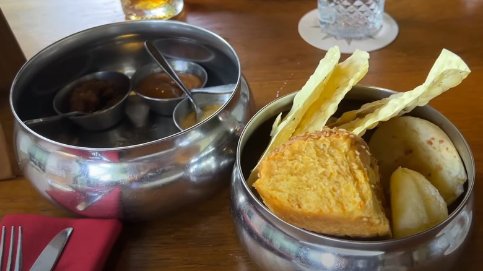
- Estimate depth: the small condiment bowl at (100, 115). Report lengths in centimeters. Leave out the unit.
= 57.2
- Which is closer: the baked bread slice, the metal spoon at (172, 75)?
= baked bread slice
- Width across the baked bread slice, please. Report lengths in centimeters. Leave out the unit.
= 7.8
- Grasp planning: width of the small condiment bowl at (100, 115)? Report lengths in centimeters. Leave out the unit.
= 6.4
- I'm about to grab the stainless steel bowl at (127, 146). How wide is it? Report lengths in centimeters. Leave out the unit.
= 16.6
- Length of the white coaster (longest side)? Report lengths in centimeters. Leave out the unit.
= 9.4
